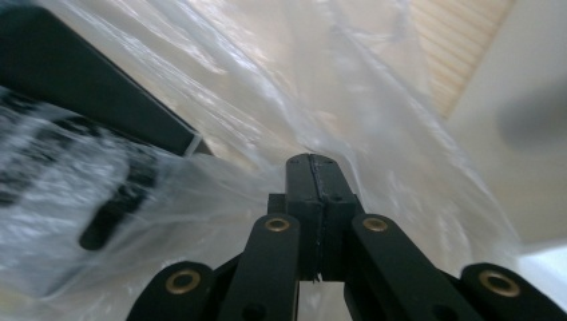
<question>Please compute the straight-line distance between the spot at column 178, row 252 and the spot at column 115, row 308. Give it in cm.</question>
<answer>2.5 centimetres.</answer>
<question>Depth check: which is nearer the camera, the spot at column 423, row 86 or the spot at column 115, row 308?</question>
<answer>The spot at column 115, row 308.</answer>
<question>Estimate how far from the lens the spot at column 412, row 289 is. Give it in cm.</question>
<answer>5.1 centimetres.</answer>
<question>Work out how far the spot at column 423, row 86 is from the spot at column 412, row 289. Give it in cm.</question>
<answer>10.3 centimetres.</answer>
<question>Tell me the distance from the viewpoint to the spot at column 181, row 218. Give it in cm.</question>
<answer>9.9 centimetres.</answer>
